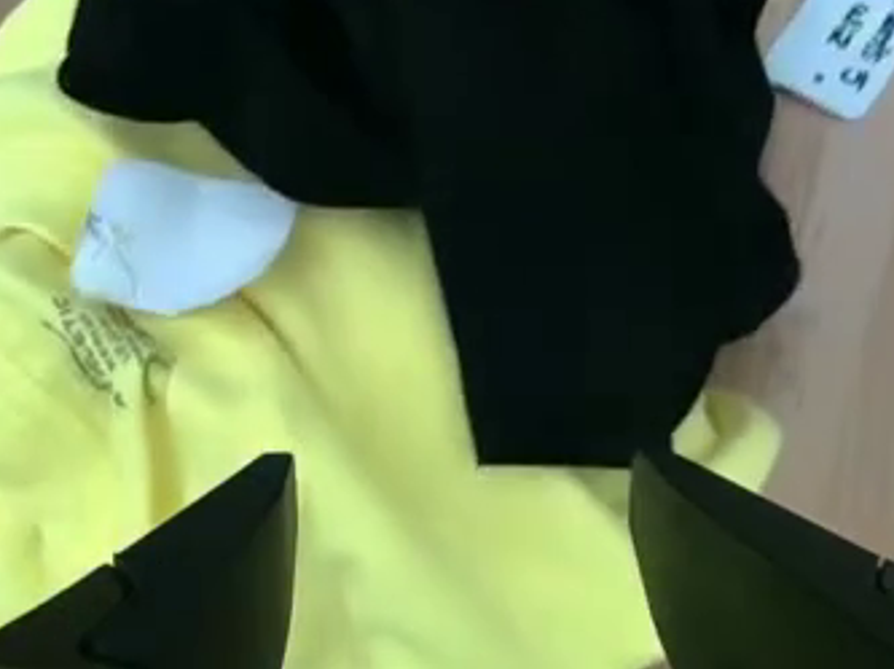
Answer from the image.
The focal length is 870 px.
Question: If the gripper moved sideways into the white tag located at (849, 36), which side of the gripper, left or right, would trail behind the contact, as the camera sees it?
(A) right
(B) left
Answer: (B) left

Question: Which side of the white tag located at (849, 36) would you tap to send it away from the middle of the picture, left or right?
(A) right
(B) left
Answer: (B) left

